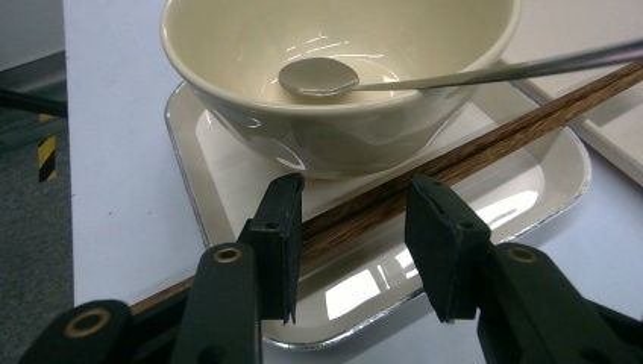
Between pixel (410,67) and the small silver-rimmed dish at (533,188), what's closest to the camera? the small silver-rimmed dish at (533,188)
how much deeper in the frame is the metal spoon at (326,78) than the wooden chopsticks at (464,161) 3.6 cm
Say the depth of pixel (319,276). 12.5 cm
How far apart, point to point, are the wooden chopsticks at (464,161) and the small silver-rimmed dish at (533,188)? 4.2 cm
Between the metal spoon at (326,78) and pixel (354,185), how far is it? 5.4 cm
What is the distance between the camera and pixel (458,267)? 7.0 cm
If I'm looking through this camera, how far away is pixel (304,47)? 17.1 cm
